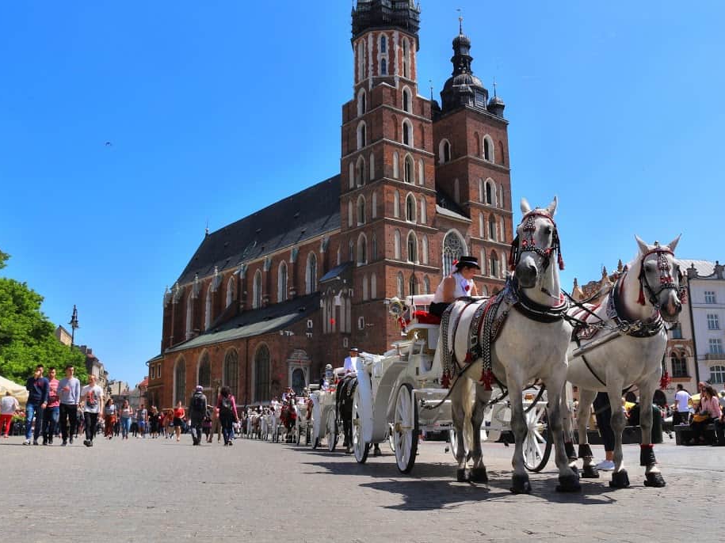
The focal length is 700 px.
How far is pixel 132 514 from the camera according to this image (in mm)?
4539

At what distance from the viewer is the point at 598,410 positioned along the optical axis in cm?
826

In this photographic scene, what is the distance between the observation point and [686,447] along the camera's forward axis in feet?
44.1

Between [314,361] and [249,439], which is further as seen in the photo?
[314,361]

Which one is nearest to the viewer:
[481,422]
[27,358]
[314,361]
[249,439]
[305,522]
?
[305,522]

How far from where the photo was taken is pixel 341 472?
8.27 m

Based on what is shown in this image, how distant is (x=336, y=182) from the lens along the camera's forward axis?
5263 cm

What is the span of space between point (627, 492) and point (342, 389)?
22.6 ft

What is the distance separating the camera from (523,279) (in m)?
5.74

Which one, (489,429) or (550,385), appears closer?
(550,385)

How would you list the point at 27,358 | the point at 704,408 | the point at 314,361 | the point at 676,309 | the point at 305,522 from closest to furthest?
the point at 305,522
the point at 676,309
the point at 704,408
the point at 27,358
the point at 314,361

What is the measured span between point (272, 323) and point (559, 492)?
135 feet

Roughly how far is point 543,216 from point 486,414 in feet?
13.2

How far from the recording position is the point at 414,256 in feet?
139

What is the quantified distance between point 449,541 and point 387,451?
10983 mm

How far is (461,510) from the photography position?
498cm

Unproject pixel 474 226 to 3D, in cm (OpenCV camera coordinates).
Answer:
(733, -294, 4597)

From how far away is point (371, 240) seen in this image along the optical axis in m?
42.4

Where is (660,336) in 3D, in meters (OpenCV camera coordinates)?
(2.75, 0.60, 6.49)

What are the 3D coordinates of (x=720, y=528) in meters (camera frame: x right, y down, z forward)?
(2.09, 1.50, 4.12)

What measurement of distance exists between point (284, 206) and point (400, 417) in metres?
51.3

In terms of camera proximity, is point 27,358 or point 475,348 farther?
point 27,358

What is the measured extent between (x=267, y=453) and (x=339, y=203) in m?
37.1
